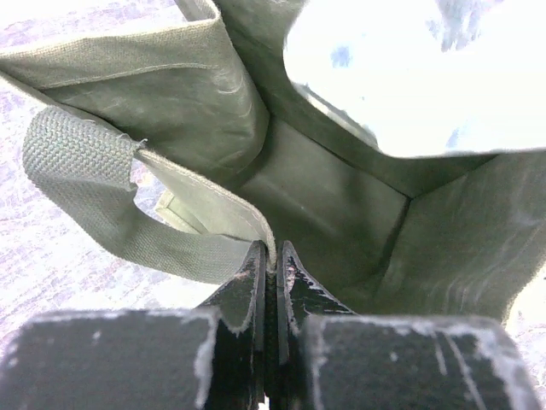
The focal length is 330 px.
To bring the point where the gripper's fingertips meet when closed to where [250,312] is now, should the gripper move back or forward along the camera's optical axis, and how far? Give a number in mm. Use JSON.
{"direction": "back", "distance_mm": 74}

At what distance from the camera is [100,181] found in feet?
0.41

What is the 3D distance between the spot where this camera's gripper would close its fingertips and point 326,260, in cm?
23.4

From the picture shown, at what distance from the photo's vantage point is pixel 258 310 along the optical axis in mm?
80

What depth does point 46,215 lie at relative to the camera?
0.38m

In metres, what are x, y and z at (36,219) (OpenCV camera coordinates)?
(-0.279, 0.017, 0.380)

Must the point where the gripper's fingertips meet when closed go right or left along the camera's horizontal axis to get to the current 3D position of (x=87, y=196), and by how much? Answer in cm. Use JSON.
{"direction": "left", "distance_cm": 7.2}

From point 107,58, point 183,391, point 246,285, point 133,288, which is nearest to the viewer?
point 183,391

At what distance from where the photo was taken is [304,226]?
379mm

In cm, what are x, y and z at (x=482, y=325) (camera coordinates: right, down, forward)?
(2.1, 1.3, 3.5)

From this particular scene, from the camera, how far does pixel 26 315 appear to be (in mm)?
354

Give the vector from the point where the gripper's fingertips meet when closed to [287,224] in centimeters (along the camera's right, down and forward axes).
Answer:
(1.2, 0.3, 22.8)

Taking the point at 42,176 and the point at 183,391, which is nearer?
the point at 183,391

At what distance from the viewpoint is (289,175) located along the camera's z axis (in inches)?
15.03

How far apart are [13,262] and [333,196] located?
0.37m

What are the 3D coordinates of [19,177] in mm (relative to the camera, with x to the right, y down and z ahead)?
(-308, -32, 391)

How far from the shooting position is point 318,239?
0.38m

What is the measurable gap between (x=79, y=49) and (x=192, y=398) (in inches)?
6.20

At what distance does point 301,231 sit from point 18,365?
0.35m

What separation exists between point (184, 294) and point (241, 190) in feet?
0.43

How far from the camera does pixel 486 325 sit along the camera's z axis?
0.04 metres

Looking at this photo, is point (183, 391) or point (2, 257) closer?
point (183, 391)

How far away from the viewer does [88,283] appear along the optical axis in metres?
0.36

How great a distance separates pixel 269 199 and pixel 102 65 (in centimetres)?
24.5

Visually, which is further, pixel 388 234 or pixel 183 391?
pixel 388 234

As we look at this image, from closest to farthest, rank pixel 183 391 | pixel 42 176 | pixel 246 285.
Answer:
1. pixel 183 391
2. pixel 246 285
3. pixel 42 176

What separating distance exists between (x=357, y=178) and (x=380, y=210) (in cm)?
4.4
